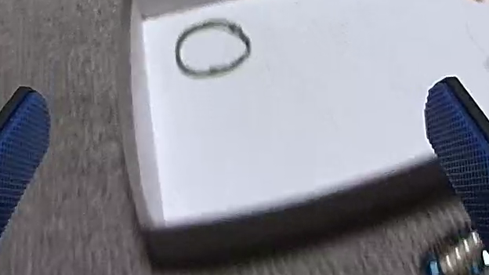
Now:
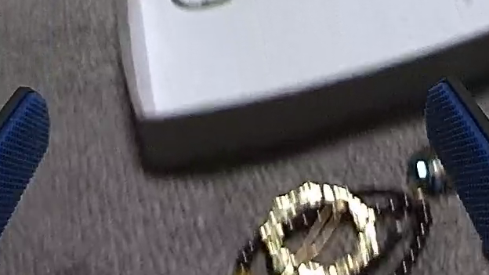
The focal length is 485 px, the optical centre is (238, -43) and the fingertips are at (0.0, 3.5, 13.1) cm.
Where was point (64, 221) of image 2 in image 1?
out of view
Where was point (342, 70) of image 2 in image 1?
[357, 175]
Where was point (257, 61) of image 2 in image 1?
[267, 141]
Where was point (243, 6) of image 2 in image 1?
[253, 74]
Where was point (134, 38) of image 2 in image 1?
[138, 119]
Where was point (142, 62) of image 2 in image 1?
[147, 147]
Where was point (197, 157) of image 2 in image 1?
[205, 252]
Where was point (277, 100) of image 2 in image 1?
[287, 207]
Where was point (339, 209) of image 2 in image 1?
out of view
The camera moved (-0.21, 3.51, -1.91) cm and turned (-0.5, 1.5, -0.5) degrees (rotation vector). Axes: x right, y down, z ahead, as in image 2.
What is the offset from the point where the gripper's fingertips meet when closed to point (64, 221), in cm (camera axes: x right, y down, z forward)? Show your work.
Same point in image 1: out of view, so can't triangulate
Estimated depth ≈ 15.9 cm
Right of the camera ≈ -6.7 cm
Down from the camera ≈ 10.2 cm
Offset = (right, down, depth) - fingertips = (-6.7, 10.2, 15.9) - (0.0, 3.5, 13.1) = (-6.7, 6.7, 2.8) cm
Would closing now pinch that exact spot? no
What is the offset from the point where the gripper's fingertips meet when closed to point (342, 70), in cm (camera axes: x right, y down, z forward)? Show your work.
Same point in image 1: (357, 175)
Lens distortion: too large to triangulate
Estimated depth ≈ 23.4 cm
Right of the camera ≈ 5.2 cm
Down from the camera ≈ 5.7 cm
Offset = (right, down, depth) - fingertips = (5.2, 5.7, 23.4) - (0.0, 3.5, 13.1) = (5.2, 2.2, 10.3) cm
Would closing now pinch that exact spot? no
